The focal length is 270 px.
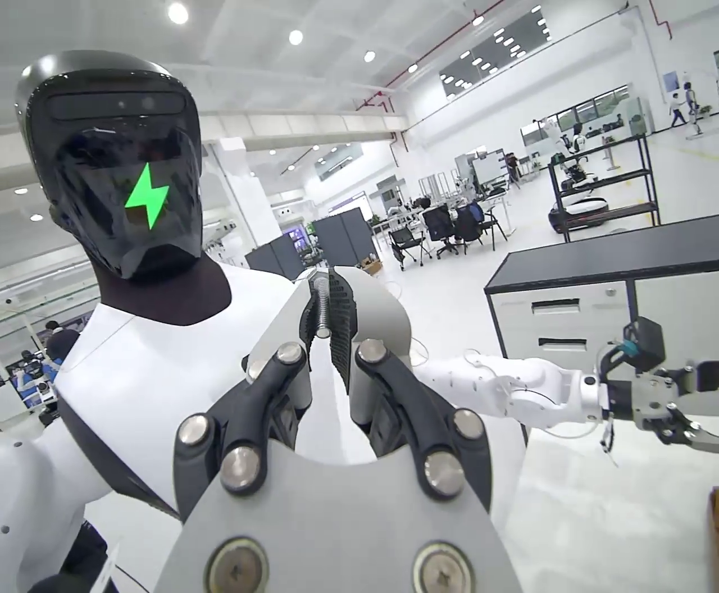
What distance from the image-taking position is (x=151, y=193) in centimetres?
28.4

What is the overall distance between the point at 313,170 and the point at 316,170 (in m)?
0.069

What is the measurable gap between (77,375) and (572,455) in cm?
80.9

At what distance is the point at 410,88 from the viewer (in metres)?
5.834

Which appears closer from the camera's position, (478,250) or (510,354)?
(510,354)

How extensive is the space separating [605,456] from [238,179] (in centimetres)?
529.4

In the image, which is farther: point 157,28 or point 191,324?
point 157,28

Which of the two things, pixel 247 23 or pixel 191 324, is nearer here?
pixel 191 324

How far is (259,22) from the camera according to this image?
3387 mm

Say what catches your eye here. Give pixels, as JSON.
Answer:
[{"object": "small spring", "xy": [320, 308]}]

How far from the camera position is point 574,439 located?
0.518 meters

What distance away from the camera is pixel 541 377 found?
392 mm

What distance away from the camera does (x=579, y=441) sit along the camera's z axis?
512mm

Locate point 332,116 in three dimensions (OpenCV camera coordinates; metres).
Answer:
(-0.238, -3.600, 5.696)

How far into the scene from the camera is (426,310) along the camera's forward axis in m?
2.822

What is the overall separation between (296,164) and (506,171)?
172.66 inches

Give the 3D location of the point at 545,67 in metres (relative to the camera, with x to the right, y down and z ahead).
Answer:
(3.337, -3.552, 4.012)

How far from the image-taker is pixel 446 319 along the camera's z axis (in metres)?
2.481
